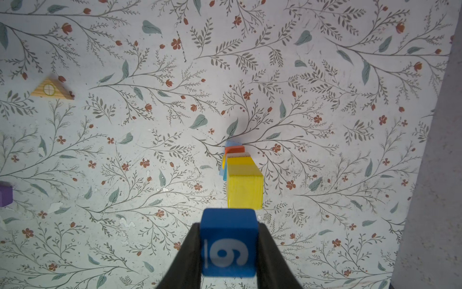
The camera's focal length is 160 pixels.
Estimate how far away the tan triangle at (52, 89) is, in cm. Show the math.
Physical size ~ 2.7 cm
Opposite edges: (52, 97), (53, 79)
Size in pixels = sqrt((53 - 52)**2 + (97 - 79)**2) = 18 px
Distance from the camera = focal length * physical size / size in pixels = 160 * 2.7 / 18 = 24.0 cm
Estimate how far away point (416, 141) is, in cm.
31.7
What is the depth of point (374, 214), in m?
0.34
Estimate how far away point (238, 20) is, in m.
0.27
